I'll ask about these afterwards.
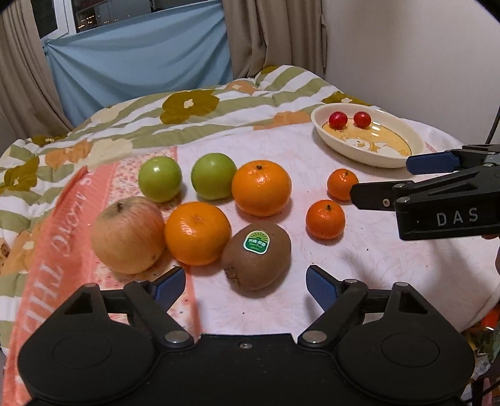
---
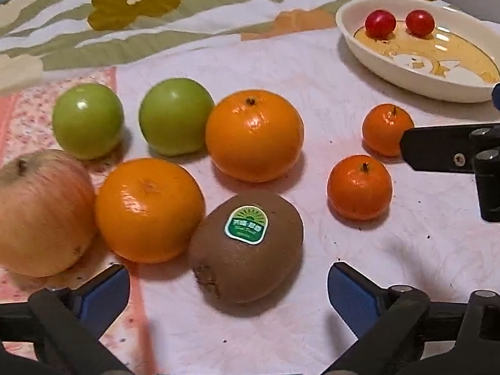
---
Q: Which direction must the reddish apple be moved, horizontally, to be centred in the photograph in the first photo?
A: right
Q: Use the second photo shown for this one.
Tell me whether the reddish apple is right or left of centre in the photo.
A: left
